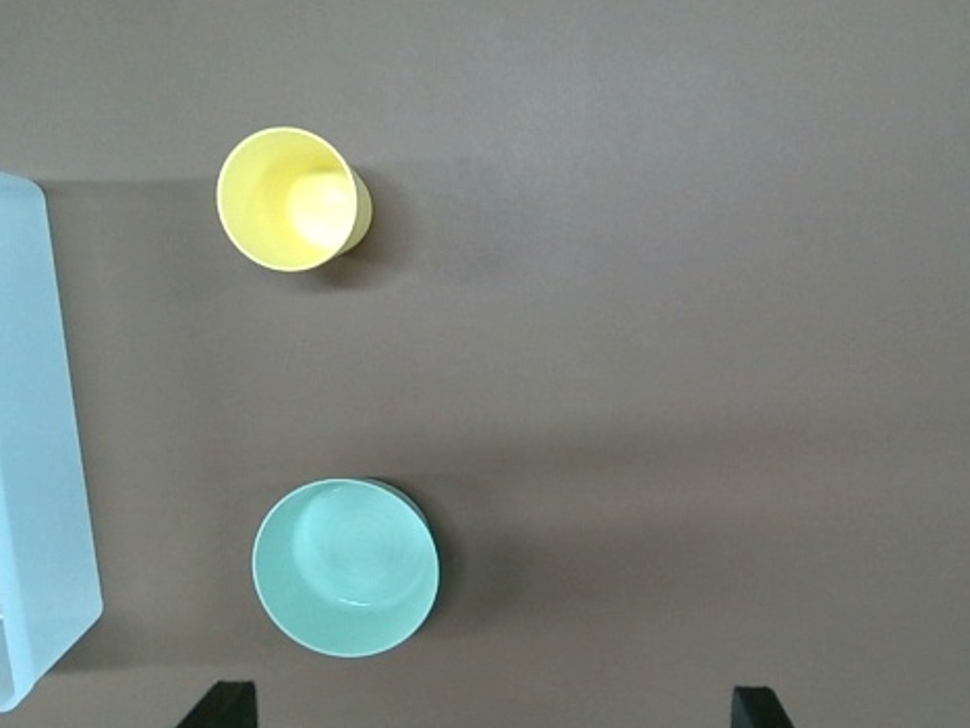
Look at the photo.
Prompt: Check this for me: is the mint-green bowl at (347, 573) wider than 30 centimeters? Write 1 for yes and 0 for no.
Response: 0

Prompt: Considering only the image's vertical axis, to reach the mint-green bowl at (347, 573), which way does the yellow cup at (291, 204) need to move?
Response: down

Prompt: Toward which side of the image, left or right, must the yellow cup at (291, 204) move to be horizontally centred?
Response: right

